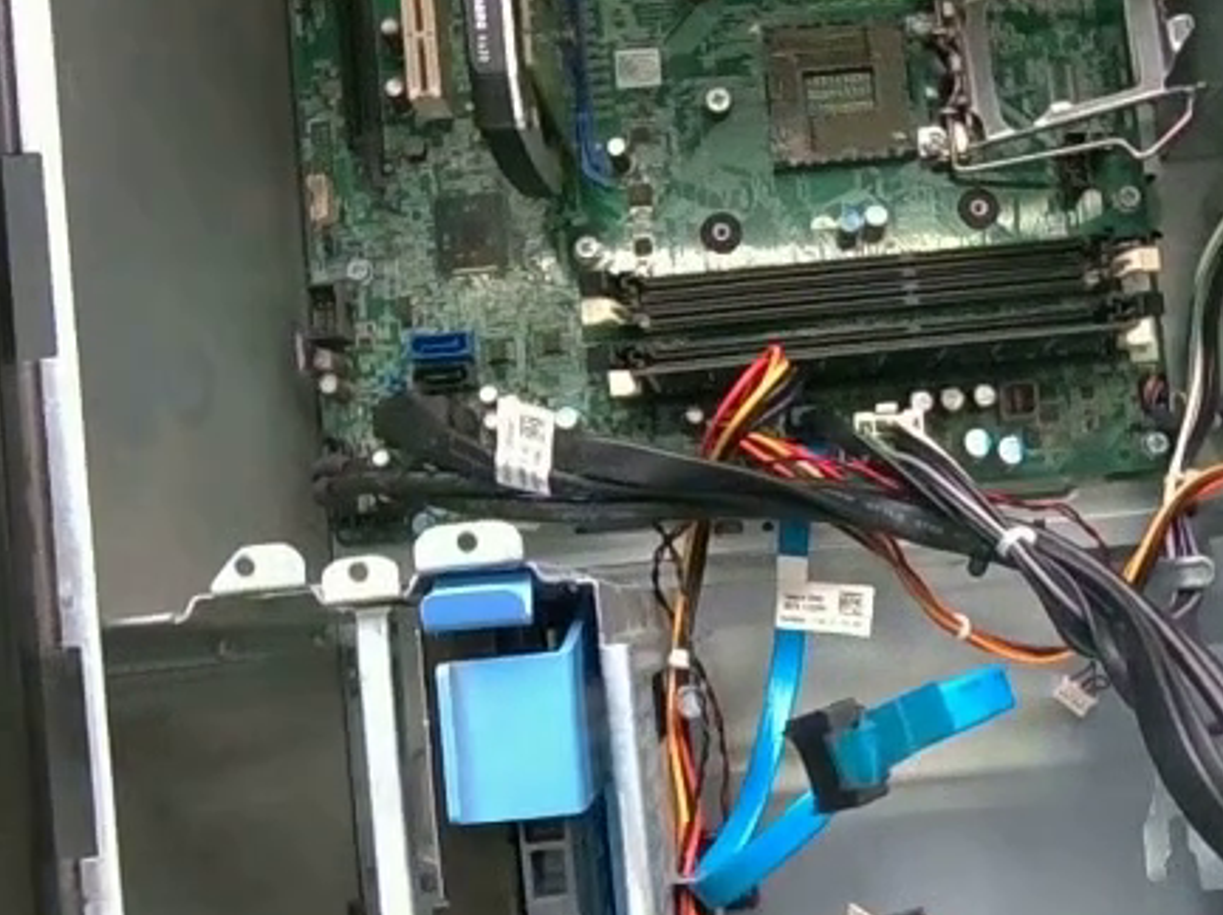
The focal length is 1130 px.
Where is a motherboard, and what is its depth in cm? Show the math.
Pixel: (645, 128)
Edge pixels: (303, 180), (1148, 180)
Size in pixels = 1148 − 303 = 845 px
Real size ≈ 24.4 cm
Depth = focal length × real size ÷ size in pixels = 1130 × 24.4 ÷ 845 = 32.6 cm
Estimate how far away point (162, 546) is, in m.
0.219
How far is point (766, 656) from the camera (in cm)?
33.3
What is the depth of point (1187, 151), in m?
0.328
